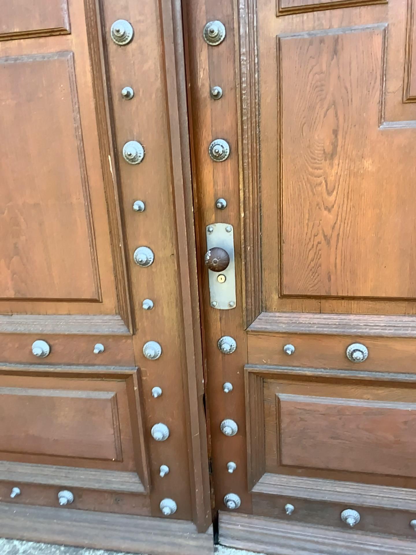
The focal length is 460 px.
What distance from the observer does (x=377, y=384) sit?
4.58 ft

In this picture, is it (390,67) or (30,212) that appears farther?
(30,212)

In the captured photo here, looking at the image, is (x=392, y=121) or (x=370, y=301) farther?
(x=370, y=301)

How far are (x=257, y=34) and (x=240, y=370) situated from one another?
3.24ft

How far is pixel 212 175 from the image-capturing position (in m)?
1.36

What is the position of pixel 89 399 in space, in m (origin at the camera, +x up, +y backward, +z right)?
(-0.43, -1.58, -0.40)

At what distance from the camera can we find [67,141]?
1.35 m

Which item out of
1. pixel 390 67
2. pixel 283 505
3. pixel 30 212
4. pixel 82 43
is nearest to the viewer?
pixel 390 67

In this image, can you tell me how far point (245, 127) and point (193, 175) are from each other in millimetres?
197

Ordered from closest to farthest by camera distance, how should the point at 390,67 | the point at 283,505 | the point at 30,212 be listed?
the point at 390,67
the point at 30,212
the point at 283,505

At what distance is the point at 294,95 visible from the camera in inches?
49.1

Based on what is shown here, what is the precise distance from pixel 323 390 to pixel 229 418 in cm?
33

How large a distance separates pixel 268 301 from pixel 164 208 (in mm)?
429

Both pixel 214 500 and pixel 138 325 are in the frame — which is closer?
pixel 138 325

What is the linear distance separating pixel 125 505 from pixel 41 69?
4.78 feet

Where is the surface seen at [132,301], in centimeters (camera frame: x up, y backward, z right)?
(-9, -145, -23)

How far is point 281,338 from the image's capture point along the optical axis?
1431mm

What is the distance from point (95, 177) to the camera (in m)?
1.35

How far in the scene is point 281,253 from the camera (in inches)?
54.3

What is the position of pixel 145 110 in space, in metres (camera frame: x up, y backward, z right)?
(0.44, -1.28, -0.17)

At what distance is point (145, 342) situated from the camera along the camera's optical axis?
1.47 metres

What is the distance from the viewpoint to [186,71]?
122cm

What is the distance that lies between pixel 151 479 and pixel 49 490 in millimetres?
408
